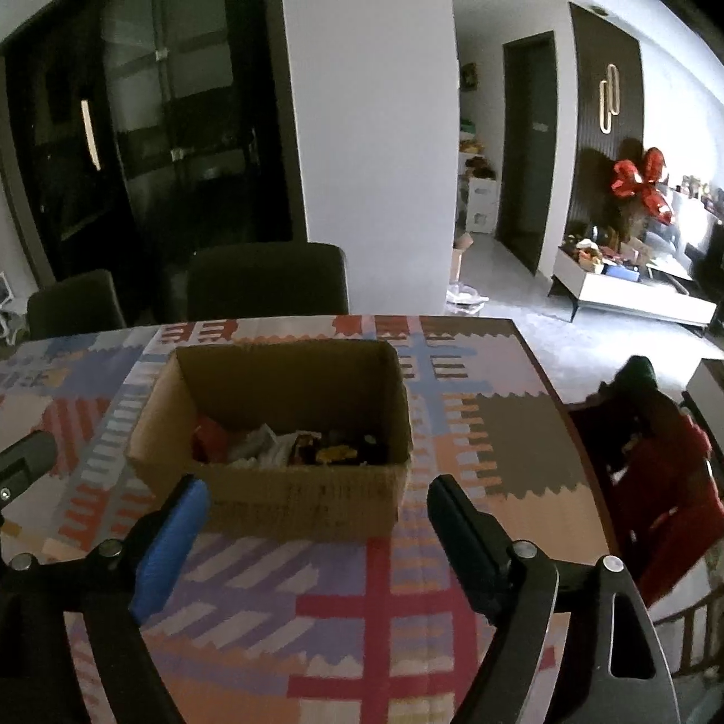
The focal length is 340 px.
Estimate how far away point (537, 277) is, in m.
2.280
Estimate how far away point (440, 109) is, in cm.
89.4
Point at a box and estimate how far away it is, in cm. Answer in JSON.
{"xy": [319, 385], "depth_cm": 37.3}
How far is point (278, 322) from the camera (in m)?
0.655
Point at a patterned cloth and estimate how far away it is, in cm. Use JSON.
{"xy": [301, 632], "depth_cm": 26.7}
